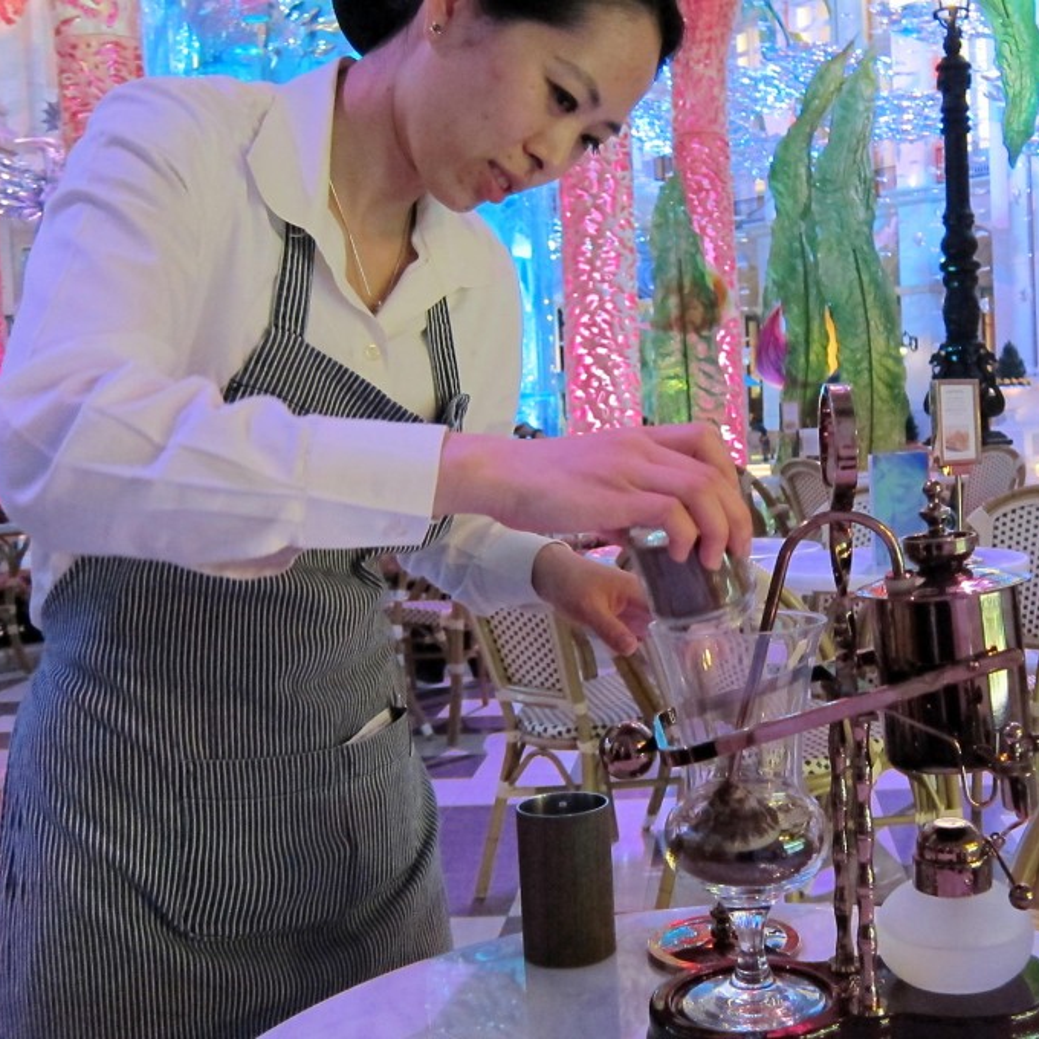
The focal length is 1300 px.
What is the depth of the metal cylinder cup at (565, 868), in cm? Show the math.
Edge pixels: (565, 790), (567, 969)
Actual size ~ 11.6 cm
Size in the image = sqrt((567 - 565)**2 + (969 - 790)**2) = 179 px
Distance = focal length * actual size / size in the image = 1300 * 11.6 / 179 = 84.2 cm
